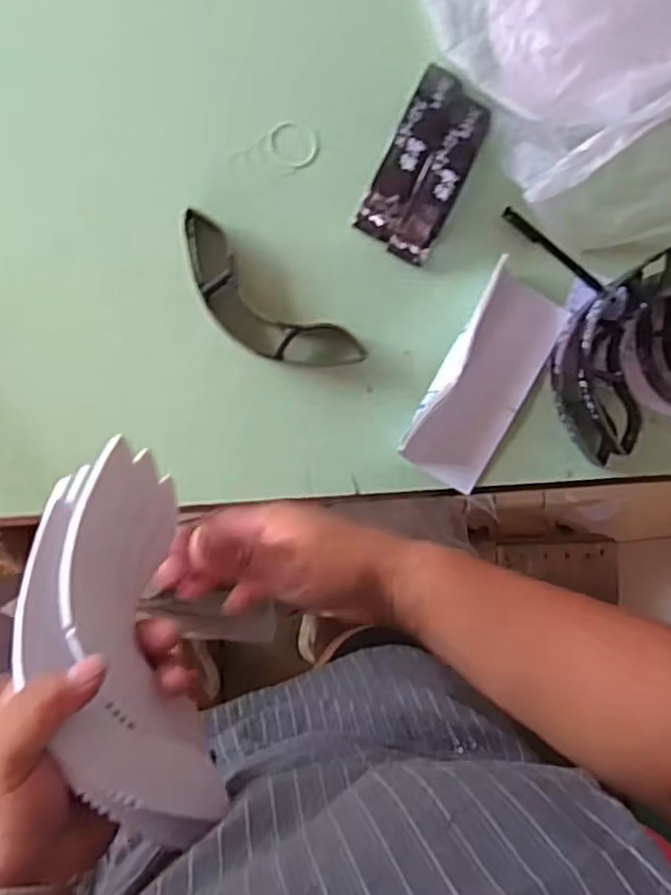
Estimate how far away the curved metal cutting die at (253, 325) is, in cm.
64.3
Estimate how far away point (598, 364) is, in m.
0.647
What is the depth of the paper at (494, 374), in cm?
67.2
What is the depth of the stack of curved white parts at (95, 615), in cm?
37.2
